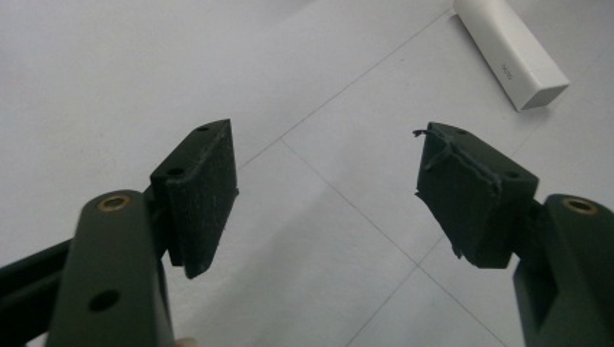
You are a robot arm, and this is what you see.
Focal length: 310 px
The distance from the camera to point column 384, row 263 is 14 cm.
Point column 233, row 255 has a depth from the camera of 14 cm.
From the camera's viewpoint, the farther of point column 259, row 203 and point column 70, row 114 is point column 70, row 114.
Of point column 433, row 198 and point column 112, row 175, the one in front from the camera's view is point column 433, row 198.
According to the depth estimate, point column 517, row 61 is 17 cm from the camera.
